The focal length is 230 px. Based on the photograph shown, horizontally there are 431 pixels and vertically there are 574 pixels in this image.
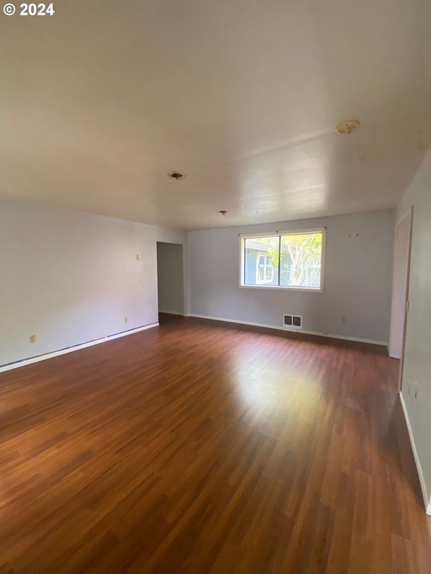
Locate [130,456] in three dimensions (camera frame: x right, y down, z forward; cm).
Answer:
(-66, 132, 181)

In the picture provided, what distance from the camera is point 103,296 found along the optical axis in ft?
15.2

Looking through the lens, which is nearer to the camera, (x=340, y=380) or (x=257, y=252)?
(x=340, y=380)

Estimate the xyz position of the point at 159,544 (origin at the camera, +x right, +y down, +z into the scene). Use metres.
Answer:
(-0.29, 1.37, 1.23)

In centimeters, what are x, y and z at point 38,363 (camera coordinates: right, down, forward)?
(-273, 118, 358)

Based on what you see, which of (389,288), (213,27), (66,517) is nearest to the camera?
(213,27)

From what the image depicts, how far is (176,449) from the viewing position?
6.17ft

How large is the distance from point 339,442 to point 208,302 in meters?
4.72

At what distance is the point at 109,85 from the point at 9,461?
104 inches

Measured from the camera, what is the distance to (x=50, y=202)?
11.4 feet

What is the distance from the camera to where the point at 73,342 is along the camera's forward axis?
163 inches

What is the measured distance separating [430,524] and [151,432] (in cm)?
195

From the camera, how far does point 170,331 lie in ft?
17.6

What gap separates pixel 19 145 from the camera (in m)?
1.82

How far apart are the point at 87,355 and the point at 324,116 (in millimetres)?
4364

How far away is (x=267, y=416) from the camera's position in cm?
230

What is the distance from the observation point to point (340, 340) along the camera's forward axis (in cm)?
456

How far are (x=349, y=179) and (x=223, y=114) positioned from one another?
1826 millimetres

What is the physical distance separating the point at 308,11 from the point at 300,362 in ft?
11.9

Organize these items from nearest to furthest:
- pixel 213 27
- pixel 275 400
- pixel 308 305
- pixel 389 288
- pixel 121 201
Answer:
1. pixel 213 27
2. pixel 275 400
3. pixel 121 201
4. pixel 389 288
5. pixel 308 305

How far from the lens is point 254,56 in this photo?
40.7 inches

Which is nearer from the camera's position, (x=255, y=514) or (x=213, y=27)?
(x=213, y=27)

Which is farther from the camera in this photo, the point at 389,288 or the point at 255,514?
the point at 389,288
